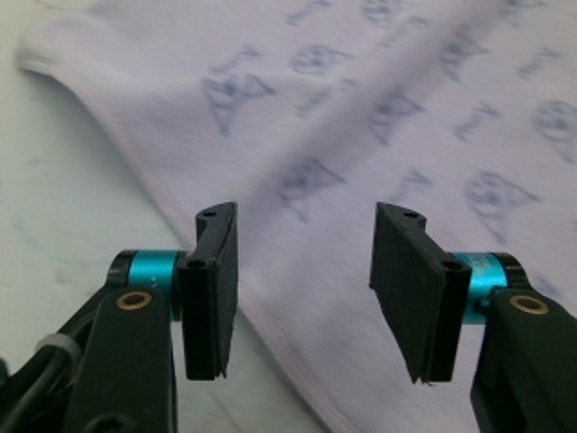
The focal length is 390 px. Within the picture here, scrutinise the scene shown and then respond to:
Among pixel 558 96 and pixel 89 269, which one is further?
pixel 558 96

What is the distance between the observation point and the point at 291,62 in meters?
0.189

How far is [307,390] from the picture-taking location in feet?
0.418

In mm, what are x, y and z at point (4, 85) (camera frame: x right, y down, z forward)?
(-132, -61, 174)

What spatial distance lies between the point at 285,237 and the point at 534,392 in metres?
0.102

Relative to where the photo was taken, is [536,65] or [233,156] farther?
[536,65]

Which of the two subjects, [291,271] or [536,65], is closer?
[291,271]

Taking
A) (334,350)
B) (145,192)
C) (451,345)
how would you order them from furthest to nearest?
1. (145,192)
2. (334,350)
3. (451,345)

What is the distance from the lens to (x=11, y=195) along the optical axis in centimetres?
15.1

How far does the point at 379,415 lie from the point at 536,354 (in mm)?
80

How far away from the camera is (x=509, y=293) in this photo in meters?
0.073

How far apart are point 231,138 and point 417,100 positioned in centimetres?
8.7

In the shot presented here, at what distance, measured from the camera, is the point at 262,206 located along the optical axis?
0.155 meters

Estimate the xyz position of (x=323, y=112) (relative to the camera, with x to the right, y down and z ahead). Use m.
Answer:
(0.015, -0.046, 0.176)

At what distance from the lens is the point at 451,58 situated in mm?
195

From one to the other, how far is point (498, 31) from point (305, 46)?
0.101 m

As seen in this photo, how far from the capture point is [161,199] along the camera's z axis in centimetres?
15.4

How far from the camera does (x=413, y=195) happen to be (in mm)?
161

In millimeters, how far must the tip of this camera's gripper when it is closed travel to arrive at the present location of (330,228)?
41

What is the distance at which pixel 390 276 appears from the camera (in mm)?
95

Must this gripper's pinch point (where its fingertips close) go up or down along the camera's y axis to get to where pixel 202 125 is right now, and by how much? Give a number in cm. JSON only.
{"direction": "up", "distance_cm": 4.7}

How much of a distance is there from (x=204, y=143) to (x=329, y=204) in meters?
0.059

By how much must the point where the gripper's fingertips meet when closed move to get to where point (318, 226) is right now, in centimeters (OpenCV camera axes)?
(0.8, -0.4, 3.9)

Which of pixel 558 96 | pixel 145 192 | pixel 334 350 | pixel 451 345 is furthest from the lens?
pixel 558 96

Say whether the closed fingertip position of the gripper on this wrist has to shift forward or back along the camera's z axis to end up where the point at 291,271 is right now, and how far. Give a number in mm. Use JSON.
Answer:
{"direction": "forward", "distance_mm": 30}

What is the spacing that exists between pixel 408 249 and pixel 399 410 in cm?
6.9

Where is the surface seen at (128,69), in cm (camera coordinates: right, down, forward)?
(-7.6, -7.0, 18.2)
